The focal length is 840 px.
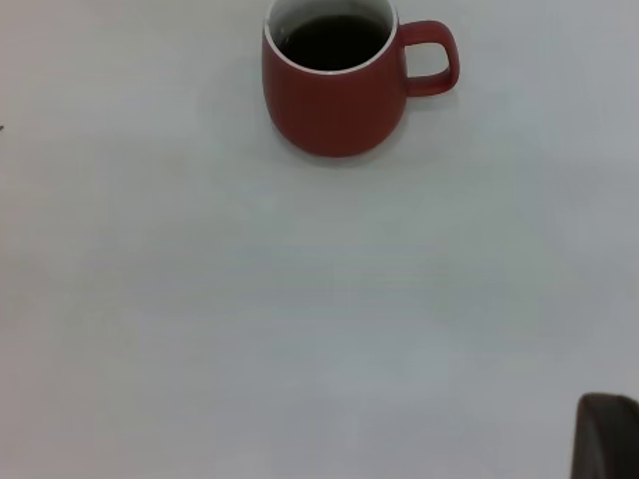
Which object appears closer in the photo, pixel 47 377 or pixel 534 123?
pixel 47 377

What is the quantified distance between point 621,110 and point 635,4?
0.329ft

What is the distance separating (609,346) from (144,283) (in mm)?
289

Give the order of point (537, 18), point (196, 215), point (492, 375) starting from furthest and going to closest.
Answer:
point (537, 18) → point (196, 215) → point (492, 375)

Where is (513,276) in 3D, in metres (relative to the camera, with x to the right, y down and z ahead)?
(0.123, 0.023, 0.531)

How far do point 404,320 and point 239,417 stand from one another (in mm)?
115

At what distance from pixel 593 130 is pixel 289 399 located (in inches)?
11.00

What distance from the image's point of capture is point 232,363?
51.1 cm

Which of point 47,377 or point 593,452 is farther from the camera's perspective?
point 47,377

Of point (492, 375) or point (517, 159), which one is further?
point (517, 159)

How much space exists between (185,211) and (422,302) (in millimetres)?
167

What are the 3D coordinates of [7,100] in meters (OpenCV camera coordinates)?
(-0.217, -0.098, 0.601)

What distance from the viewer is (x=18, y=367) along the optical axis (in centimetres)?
51.4

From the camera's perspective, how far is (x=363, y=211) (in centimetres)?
55.5

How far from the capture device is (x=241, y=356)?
51.3 centimetres

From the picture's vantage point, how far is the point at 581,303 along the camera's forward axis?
521mm

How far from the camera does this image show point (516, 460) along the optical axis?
48.0 centimetres

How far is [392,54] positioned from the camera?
1.640 feet

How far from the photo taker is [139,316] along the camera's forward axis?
1.728ft

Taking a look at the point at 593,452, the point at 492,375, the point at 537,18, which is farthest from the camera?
the point at 537,18

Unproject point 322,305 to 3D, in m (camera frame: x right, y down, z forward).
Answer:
(0.002, 0.041, 0.526)

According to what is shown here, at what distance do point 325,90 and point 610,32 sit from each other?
9.98 inches

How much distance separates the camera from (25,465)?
0.488 meters
